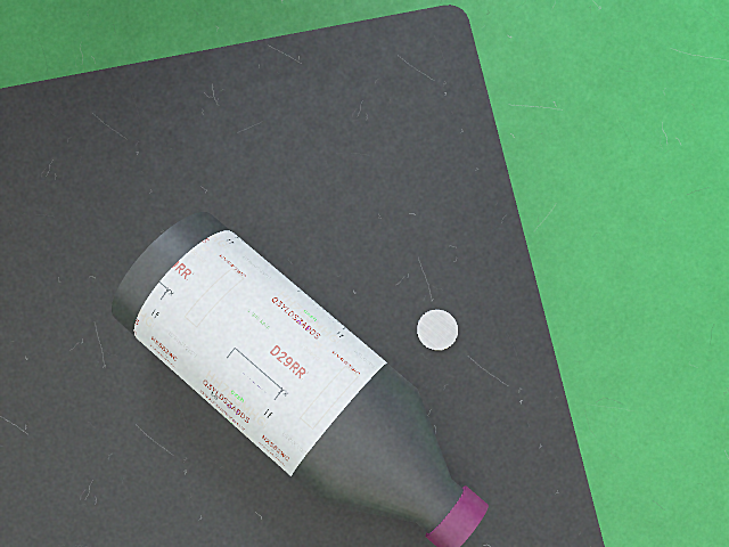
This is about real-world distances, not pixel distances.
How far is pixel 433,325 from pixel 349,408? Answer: 9 centimetres
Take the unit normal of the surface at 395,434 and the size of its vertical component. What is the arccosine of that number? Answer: 35 degrees
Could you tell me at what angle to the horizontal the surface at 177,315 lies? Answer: 22 degrees
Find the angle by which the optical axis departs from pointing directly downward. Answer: 13 degrees
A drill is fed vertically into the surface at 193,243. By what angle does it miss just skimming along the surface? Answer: 62 degrees
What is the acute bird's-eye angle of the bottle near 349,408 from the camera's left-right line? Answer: 40 degrees
